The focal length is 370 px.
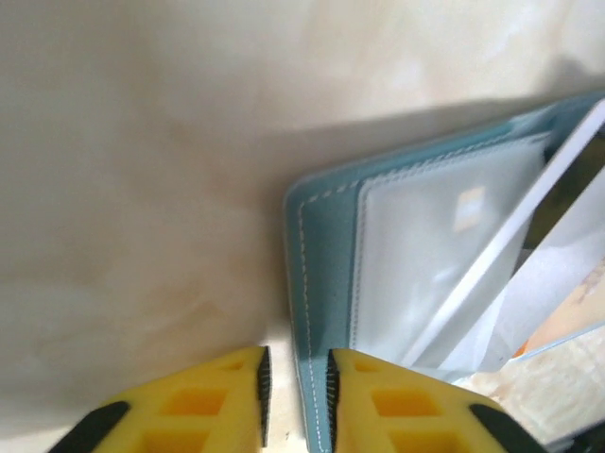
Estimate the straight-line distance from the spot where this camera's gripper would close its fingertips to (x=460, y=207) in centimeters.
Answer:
5.7

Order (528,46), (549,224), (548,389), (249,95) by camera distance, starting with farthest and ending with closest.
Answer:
1. (548,389)
2. (549,224)
3. (528,46)
4. (249,95)

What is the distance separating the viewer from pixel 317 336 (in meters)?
0.10

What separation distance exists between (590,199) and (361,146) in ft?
0.24

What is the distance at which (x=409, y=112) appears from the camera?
3.12 inches

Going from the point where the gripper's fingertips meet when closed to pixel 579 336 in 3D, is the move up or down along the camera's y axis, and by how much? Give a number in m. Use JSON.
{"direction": "down", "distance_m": 0.020}

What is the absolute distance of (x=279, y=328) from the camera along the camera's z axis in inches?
3.74

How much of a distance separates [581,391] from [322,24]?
11.55 inches

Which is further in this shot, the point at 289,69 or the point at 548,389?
the point at 548,389

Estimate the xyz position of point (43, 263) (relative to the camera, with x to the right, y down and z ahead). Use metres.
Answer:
(-0.043, 0.006, 0.063)

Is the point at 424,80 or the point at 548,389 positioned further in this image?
the point at 548,389

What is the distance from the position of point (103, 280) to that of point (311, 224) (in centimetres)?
4.2

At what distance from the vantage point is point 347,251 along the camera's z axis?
3.42 inches

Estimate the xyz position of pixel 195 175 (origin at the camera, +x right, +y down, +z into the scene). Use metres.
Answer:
(-0.018, -0.010, 0.066)

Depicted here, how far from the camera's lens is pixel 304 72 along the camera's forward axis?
0.215 ft

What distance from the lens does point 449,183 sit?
0.294 ft

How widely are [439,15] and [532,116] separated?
0.04 metres

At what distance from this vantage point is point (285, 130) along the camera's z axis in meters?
0.07

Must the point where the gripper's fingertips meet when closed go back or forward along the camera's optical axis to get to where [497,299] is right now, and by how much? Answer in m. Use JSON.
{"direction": "forward", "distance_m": 0.024}

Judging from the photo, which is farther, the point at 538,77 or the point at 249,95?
the point at 538,77

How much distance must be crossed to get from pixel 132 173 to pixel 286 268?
3.9 cm

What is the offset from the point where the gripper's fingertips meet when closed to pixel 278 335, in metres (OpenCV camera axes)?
(-0.005, -0.007, 0.002)

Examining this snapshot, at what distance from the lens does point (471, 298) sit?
11.3 centimetres

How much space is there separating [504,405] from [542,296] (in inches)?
3.98

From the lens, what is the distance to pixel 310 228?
0.08 m

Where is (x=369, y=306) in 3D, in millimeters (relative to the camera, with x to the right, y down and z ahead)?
(19, 20, 98)

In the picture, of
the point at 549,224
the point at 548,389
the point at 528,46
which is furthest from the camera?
the point at 548,389
